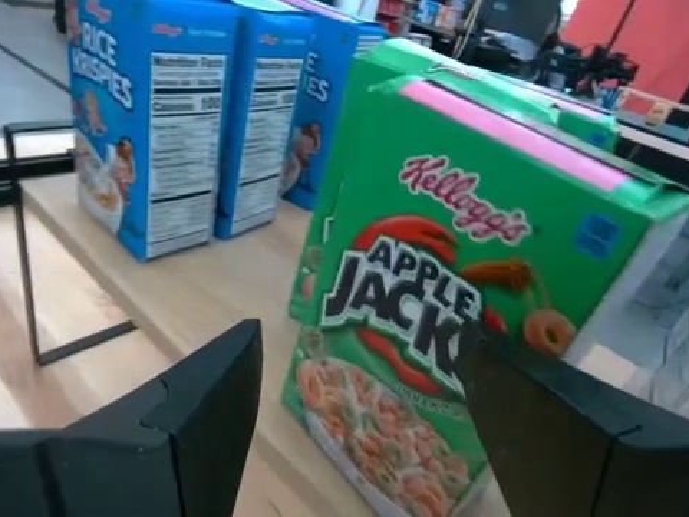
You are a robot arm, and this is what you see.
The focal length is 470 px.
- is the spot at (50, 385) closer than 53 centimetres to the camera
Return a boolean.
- true
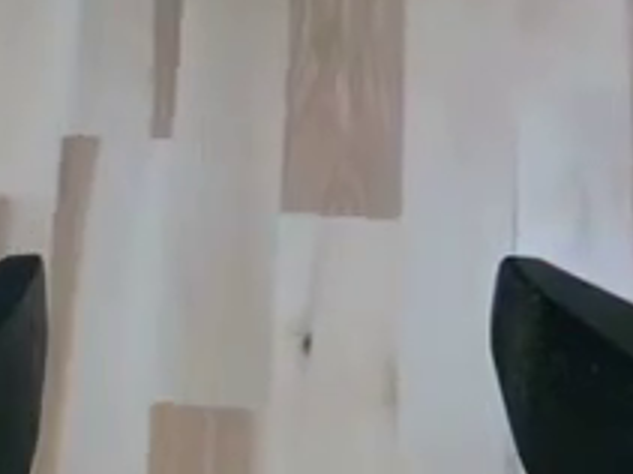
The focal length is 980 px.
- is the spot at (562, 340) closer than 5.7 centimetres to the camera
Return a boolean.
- false
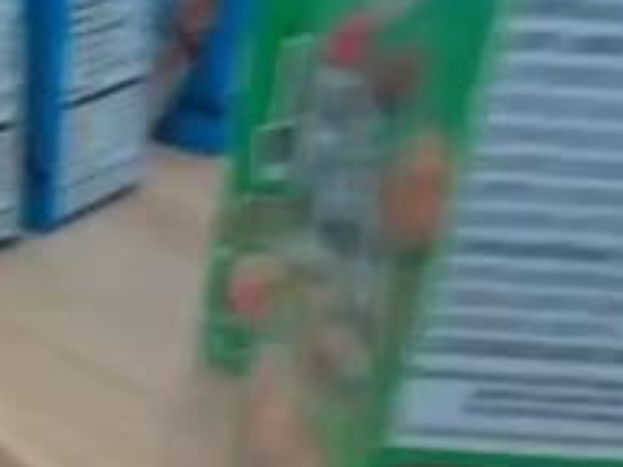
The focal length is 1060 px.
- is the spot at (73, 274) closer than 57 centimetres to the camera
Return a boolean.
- true
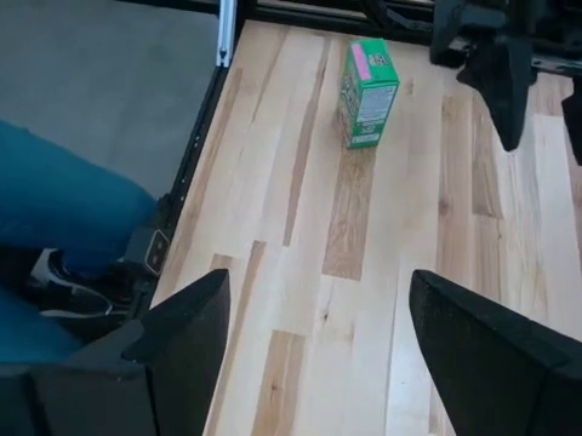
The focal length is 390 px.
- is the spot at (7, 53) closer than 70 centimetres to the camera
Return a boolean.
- false
